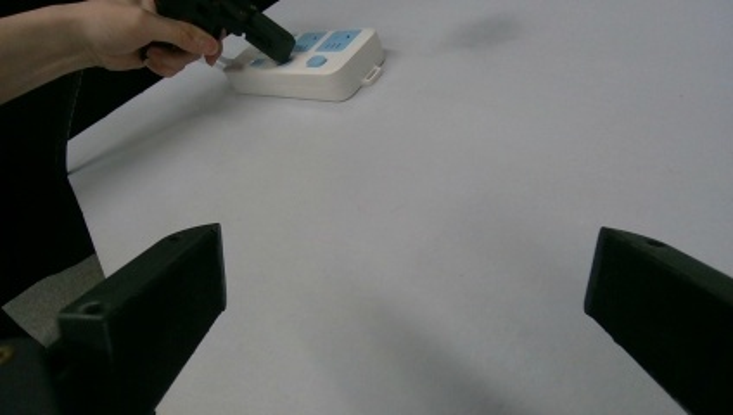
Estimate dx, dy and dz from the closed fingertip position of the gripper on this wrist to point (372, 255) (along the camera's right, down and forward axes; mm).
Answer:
(-5, 17, 90)

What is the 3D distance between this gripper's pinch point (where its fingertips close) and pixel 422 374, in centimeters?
7.5

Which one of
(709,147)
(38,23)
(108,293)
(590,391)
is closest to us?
(108,293)

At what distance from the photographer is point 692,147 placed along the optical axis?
17.2 centimetres

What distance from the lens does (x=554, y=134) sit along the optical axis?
207 millimetres

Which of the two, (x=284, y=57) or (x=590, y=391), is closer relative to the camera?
(x=590, y=391)

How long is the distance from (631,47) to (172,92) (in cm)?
48.0

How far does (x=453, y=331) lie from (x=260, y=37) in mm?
282

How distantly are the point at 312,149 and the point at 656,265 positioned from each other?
24.0 cm

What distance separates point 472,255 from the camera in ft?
0.59

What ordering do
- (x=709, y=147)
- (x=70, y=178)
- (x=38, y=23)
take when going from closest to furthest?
1. (x=709, y=147)
2. (x=38, y=23)
3. (x=70, y=178)

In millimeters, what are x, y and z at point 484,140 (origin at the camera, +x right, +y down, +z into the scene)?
(71, -40, 223)

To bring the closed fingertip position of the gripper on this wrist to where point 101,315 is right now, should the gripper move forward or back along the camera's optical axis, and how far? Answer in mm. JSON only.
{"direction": "back", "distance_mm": 53}

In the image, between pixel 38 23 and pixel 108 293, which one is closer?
pixel 108 293

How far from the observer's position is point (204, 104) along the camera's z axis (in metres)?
0.41

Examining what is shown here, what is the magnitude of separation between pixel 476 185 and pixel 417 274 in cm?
6.0

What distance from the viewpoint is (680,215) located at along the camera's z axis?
0.16 meters

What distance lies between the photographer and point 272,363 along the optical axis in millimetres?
183

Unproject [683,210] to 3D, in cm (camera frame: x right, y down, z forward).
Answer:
(13.4, 0.1, 15.7)

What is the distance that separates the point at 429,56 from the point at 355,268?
19.5cm

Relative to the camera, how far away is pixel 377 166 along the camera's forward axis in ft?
0.80

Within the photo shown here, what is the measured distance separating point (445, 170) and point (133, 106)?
467mm

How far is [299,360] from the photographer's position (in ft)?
0.59

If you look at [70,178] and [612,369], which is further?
[70,178]

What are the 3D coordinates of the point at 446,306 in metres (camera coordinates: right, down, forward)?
(0.037, 0.044, 0.169)

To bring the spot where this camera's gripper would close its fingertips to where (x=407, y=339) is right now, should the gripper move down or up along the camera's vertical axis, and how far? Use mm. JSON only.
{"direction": "down", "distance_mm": 50}

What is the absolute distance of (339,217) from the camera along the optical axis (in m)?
0.23
